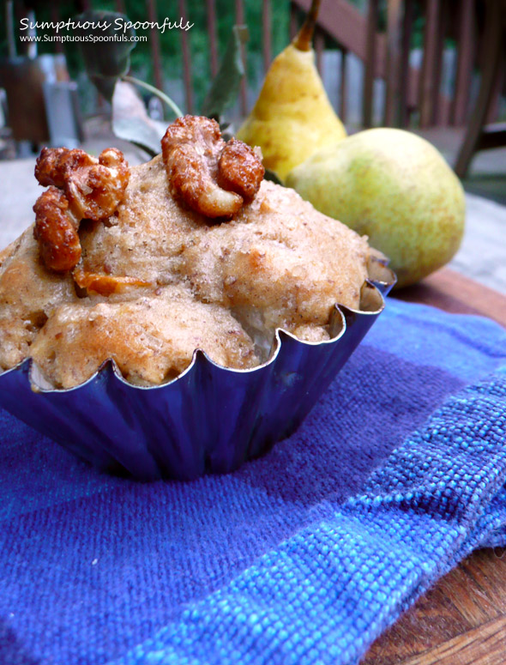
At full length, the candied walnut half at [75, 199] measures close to 3 cm.
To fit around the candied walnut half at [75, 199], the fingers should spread 2 cm.
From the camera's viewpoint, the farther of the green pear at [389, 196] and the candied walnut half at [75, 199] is the green pear.
